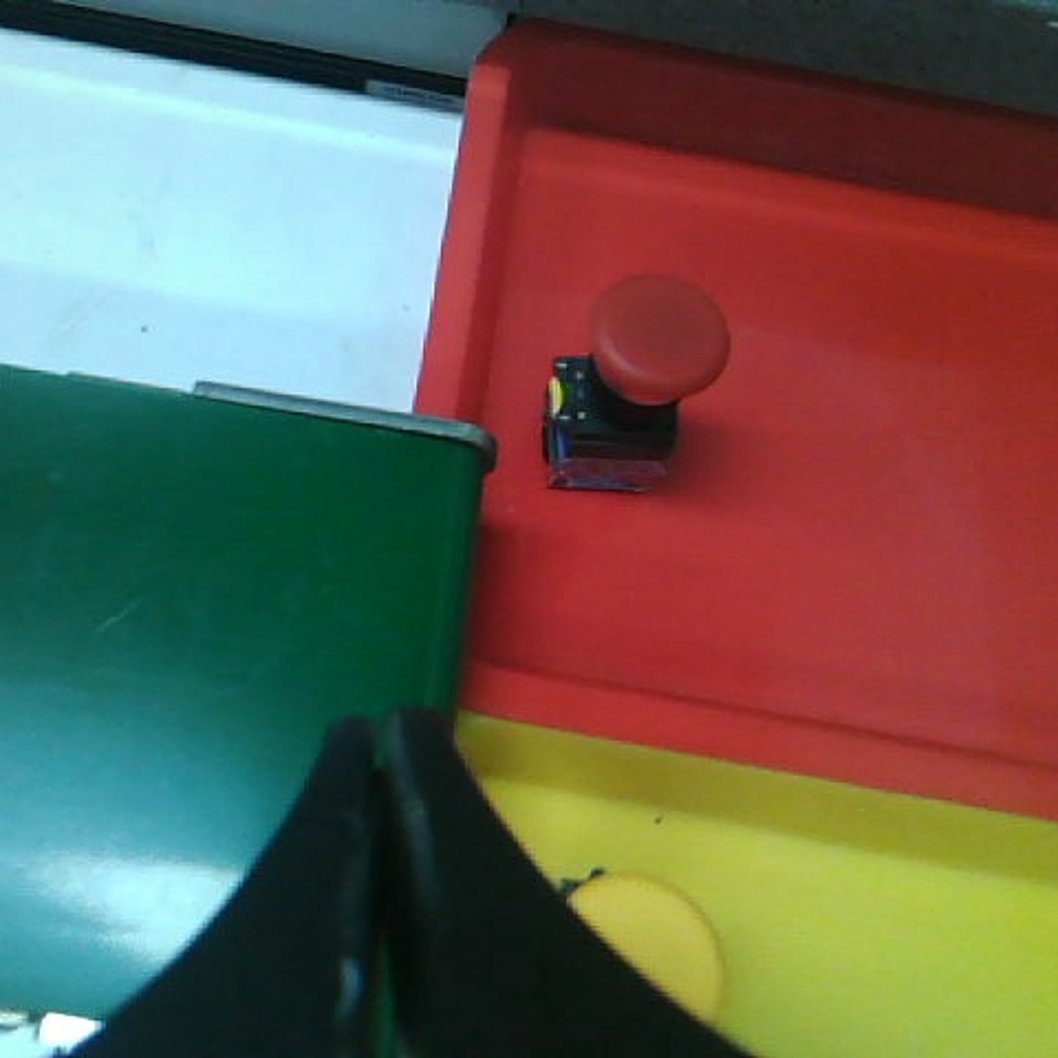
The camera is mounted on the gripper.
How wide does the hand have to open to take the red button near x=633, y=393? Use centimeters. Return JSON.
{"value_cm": 3.7}
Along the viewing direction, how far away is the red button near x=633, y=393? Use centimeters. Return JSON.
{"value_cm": 29.0}
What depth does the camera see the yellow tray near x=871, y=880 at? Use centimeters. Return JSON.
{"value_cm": 31.2}
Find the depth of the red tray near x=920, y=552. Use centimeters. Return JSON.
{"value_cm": 35.5}
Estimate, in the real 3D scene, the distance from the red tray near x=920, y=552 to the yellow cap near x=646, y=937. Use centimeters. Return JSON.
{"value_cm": 18.8}
